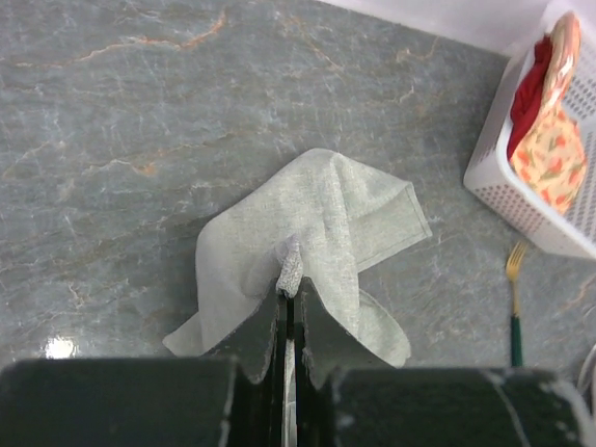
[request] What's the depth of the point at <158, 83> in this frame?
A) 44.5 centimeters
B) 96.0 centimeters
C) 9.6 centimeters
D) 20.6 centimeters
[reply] A) 44.5 centimeters
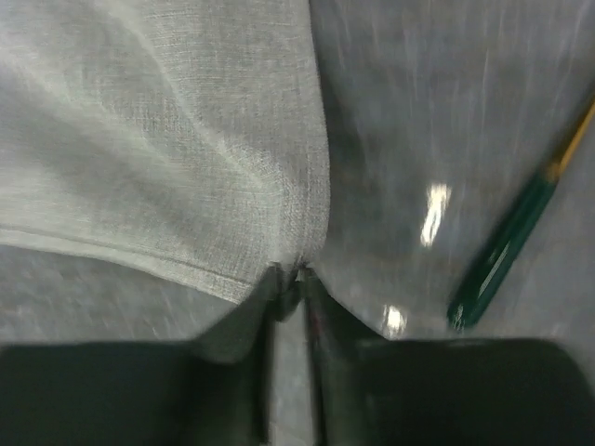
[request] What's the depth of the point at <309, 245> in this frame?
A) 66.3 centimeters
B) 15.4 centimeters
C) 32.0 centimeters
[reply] B) 15.4 centimeters
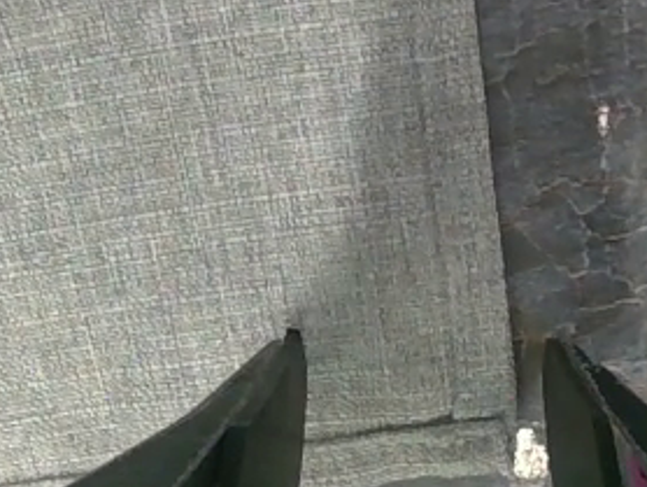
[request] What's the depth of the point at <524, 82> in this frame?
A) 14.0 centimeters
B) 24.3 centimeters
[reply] A) 14.0 centimeters
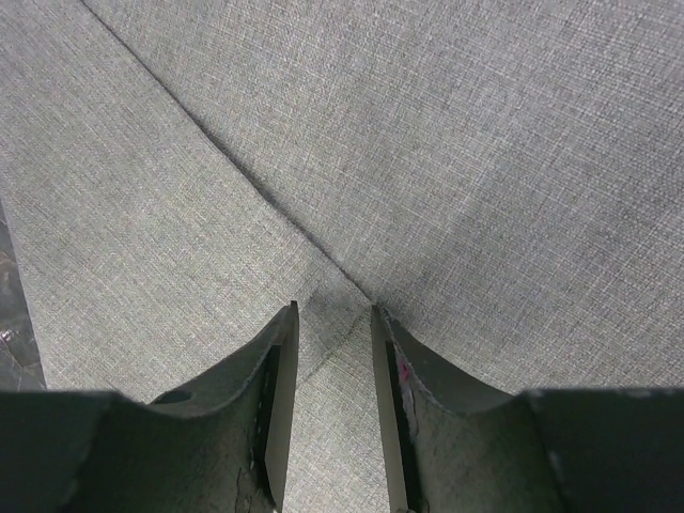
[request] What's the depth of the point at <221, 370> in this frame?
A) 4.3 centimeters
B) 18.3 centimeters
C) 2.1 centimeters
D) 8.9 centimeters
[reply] D) 8.9 centimeters
